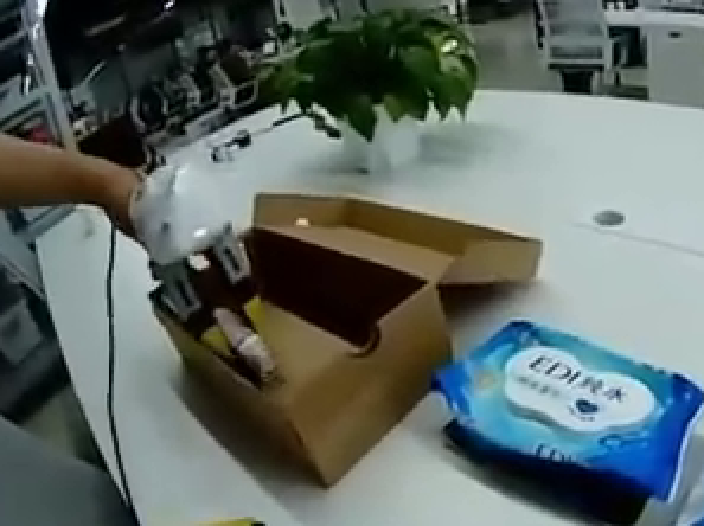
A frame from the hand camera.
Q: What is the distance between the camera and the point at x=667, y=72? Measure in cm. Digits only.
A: 251.2
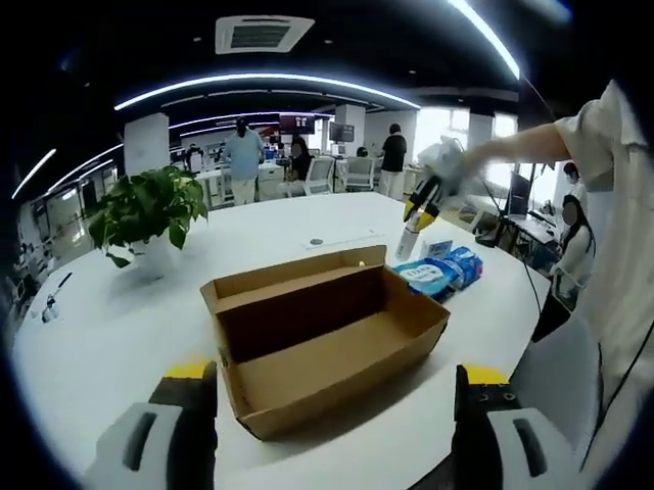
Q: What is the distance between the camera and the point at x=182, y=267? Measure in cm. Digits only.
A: 49.2
